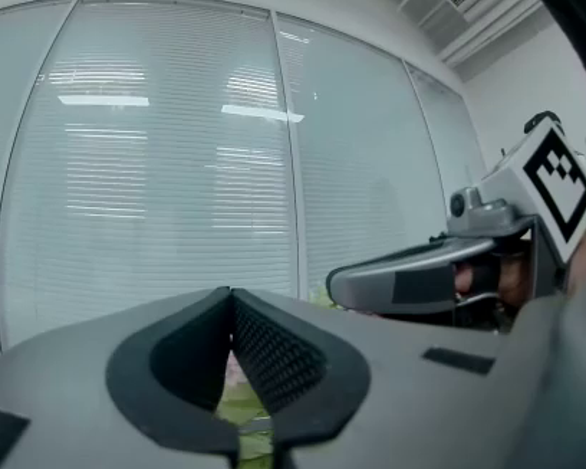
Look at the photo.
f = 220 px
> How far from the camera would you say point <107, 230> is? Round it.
Somewhere near 53 cm.
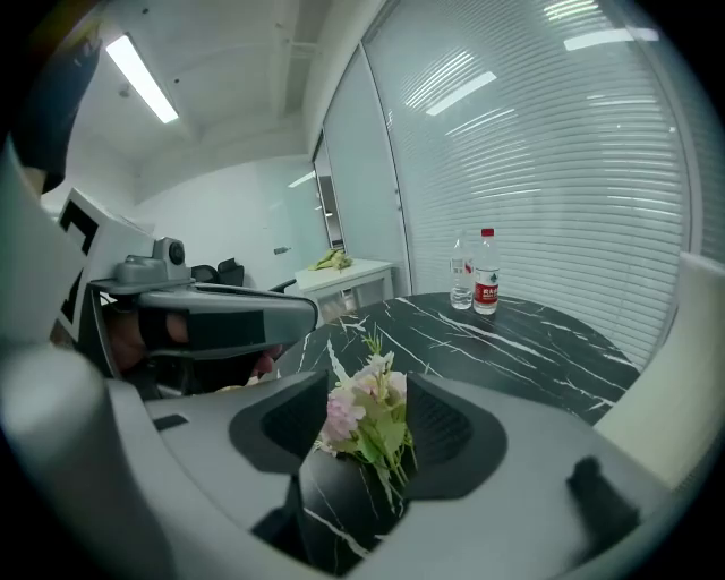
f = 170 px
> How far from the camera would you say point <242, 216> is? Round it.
Somewhere near 214 cm.
